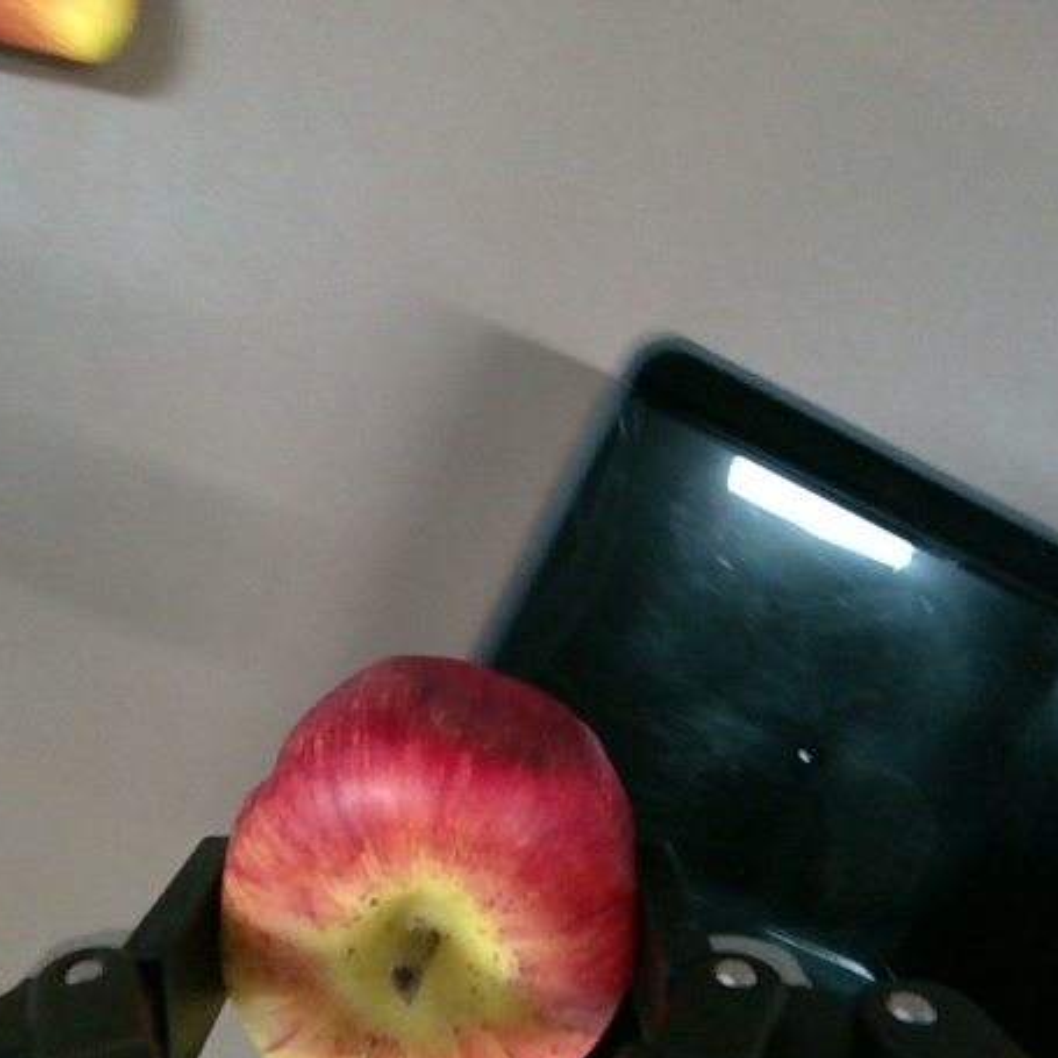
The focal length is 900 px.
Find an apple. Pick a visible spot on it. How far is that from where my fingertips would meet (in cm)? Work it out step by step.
Where the fingertips would meet: pixel (434, 908), depth: about 16.4 cm
Apple: pixel (429, 882), depth: about 12.9 cm
Ahead = object depth - fingertip depth = 12.9 - 16.4 = -3.5 cm
Right of the fingertips: about 0.1 cm
Down from the fingertips: about -1.7 cm
Distance = sqrt(ahead^2 + right^2 + down^2) = sqrt((-3.5)^2 + 0.1^2 + (-1.7)^2) = 3.9 cm
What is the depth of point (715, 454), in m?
0.369
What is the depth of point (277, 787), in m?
0.136
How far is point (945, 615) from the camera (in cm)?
38.0
